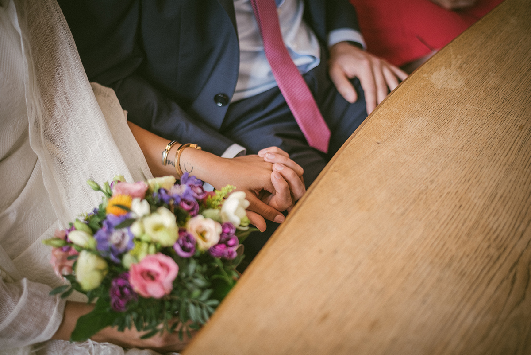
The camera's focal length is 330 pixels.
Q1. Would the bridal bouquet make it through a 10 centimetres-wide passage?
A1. Nope

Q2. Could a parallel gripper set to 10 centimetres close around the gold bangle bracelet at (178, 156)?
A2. Yep

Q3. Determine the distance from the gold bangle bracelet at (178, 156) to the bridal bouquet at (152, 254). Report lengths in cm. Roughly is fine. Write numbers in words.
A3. Thirty-one centimetres

